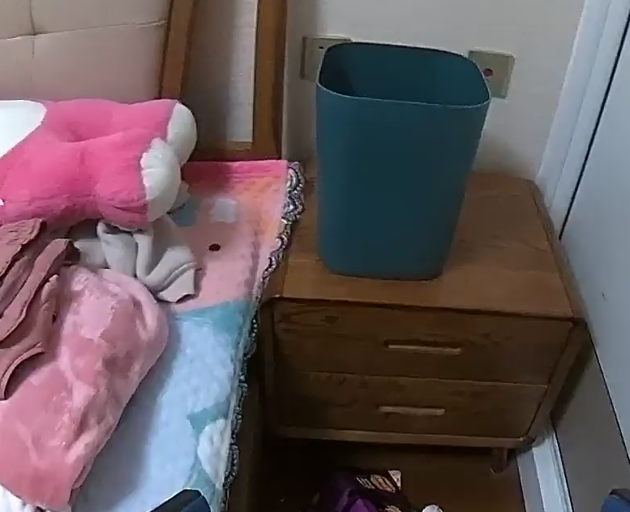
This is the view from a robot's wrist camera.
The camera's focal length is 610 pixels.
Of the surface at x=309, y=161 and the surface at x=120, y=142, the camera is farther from the surface at x=309, y=161.
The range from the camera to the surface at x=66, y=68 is 923 mm.
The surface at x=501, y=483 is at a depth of 1122 mm.
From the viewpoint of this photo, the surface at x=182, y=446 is 643 mm away.
